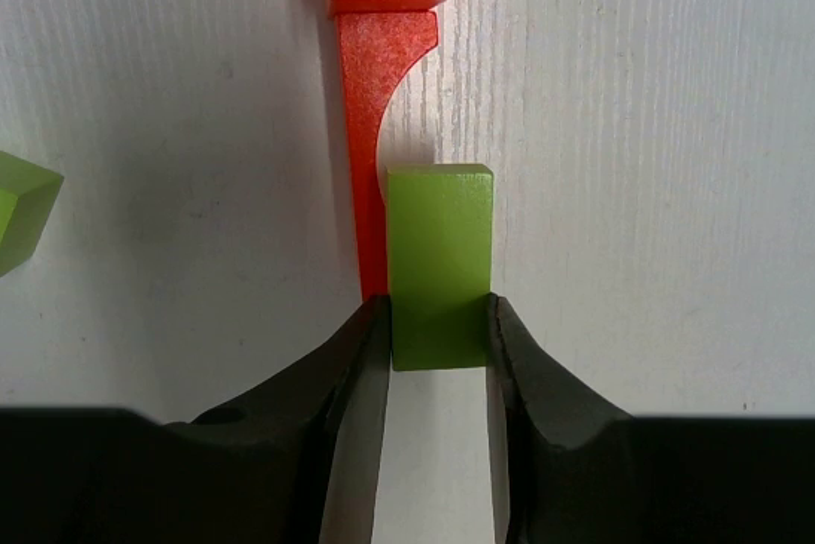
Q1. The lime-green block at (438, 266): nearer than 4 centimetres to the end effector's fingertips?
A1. Yep.

